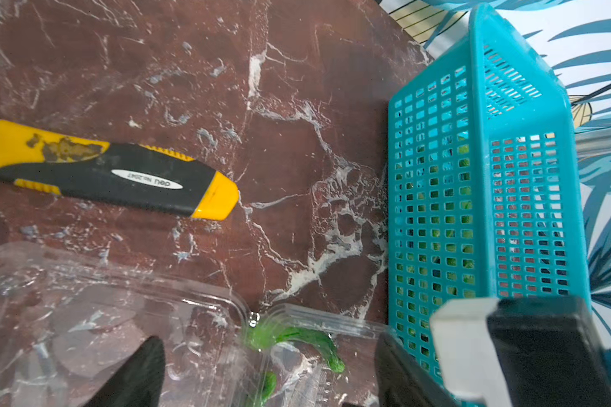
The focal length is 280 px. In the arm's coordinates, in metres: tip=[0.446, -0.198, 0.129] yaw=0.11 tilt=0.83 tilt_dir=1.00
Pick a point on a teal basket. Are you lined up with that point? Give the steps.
Teal basket: at (487, 225)
Where the gripper would land if lowered straight down: (174, 290)
Offset right in the picture ≈ 0.191 m
Offset up in the picture ≈ 0.039 m
Picture right, in the arm's axes = (cos(yaw), sin(yaw)) = (cos(0.11), sin(0.11)) = (0.994, 0.110)
Picture up, in the arm's axes = (-sin(yaw), cos(yaw)) = (-0.110, 0.994)
Move = offset right × picture right + offset up × picture up = 0.191 × (0.994, 0.110) + 0.039 × (-0.110, 0.994) = (0.186, 0.060) m
New position = tip + move = (0.446, -0.198) + (0.186, 0.060) = (0.632, -0.138) m
Length of the move = √(0.186² + 0.060²) = 0.195 m
Lined up (within 0.02 m)? 0.195 ≥ 0.02, so no
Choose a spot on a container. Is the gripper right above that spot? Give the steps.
Container: at (64, 312)
Where the gripper would land if lowered straight down: (174, 290)
Offset right in the picture ≈ -0.058 m
Offset up in the picture ≈ -0.005 m
Picture right, in the arm's axes = (cos(yaw), sin(yaw)) = (cos(0.11), sin(0.11)) = (0.994, 0.110)
Picture up, in the arm's axes = (-sin(yaw), cos(yaw)) = (-0.110, 0.994)
Move = offset right × picture right + offset up × picture up = -0.058 × (0.994, 0.110) + (-0.005) × (-0.110, 0.994) = (-0.057, -0.011) m
New position = tip + move = (0.446, -0.198) + (-0.057, -0.011) = (0.389, -0.209) m
Length of the move = √((-0.057)² + (-0.011)²) = 0.058 m
Lined up (within 0.02 m)? 0.058 ≥ 0.02, so no
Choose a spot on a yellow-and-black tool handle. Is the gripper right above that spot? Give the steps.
Yellow-and-black tool handle: at (156, 178)
Where the gripper would land if lowered straight down: (174, 290)
Offset right in the picture ≈ -0.019 m
Offset up in the picture ≈ 0.064 m
Picture right, in the arm's axes = (cos(yaw), sin(yaw)) = (cos(0.11), sin(0.11)) = (0.994, 0.110)
Picture up, in the arm's axes = (-sin(yaw), cos(yaw)) = (-0.110, 0.994)
Move = offset right × picture right + offset up × picture up = -0.019 × (0.994, 0.110) + 0.064 × (-0.110, 0.994) = (-0.026, 0.062) m
New position = tip + move = (0.446, -0.198) + (-0.026, 0.062) = (0.420, -0.136) m
Length of the move = √((-0.026)² + 0.062²) = 0.067 m
Lined up (within 0.02 m)? 0.067 ≥ 0.02, so no
